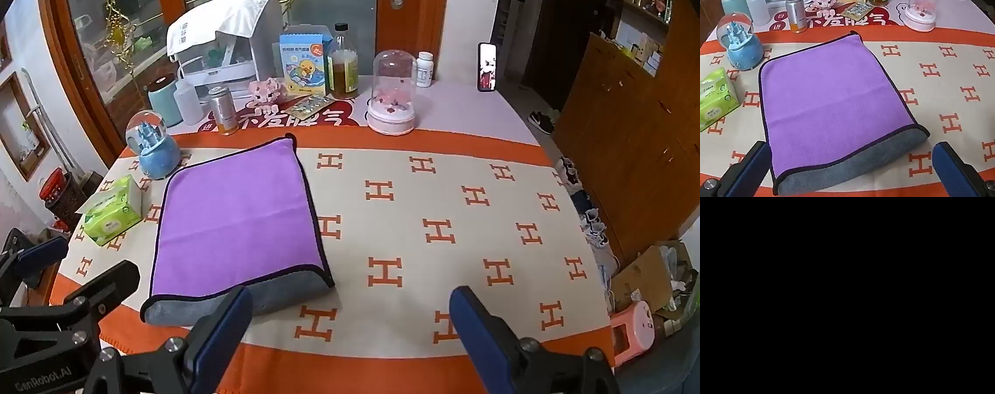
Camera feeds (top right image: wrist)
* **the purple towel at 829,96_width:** 30 cm
